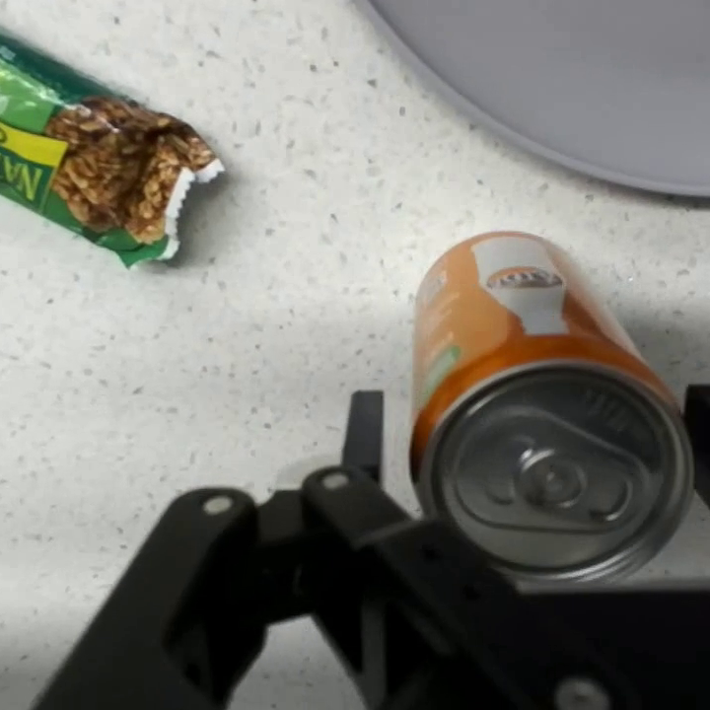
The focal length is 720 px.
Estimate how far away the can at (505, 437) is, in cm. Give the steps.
Real size ≈ 5.5 cm
Endpoints: (420, 501), (632, 342)
Size in the image = √((632 - 420)² + (501 - 342)²) = 265 px
Distance from the camera = focal length × real size / size in the image = 720 × 5.5 / 265 = 14.9 cm
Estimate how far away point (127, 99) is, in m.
0.205
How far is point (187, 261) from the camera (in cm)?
23.2
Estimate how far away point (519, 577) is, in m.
0.152
